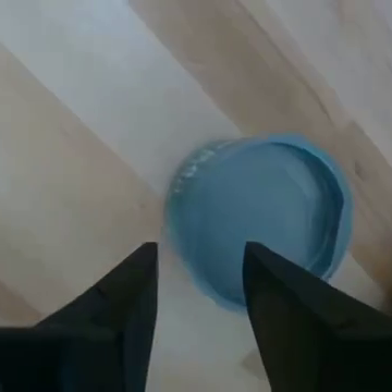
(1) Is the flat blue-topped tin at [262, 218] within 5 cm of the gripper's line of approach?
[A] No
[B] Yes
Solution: [B] Yes
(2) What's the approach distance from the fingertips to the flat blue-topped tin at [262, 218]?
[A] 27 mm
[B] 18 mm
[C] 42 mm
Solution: [C] 42 mm
